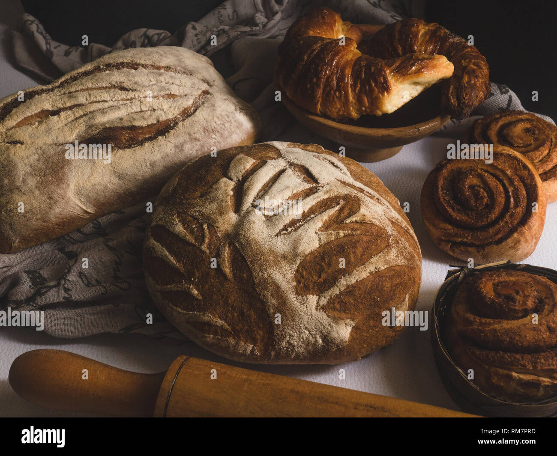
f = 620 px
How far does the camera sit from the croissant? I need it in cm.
Estimated at 53.0 centimeters.
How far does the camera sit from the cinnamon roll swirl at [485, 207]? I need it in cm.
Estimated at 51.5 centimeters.
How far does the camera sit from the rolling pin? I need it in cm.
Estimated at 40.4 centimeters.
